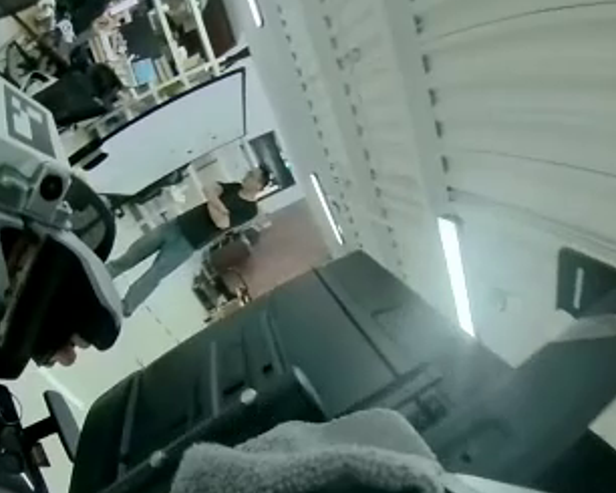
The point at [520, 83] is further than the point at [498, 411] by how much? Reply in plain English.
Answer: Something like 1.11 meters.
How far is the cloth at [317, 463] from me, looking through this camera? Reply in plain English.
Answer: 0.08 meters from the camera.
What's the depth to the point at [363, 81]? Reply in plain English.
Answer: Estimated at 2.90 meters.
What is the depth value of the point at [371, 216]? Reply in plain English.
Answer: Estimated at 3.97 meters.
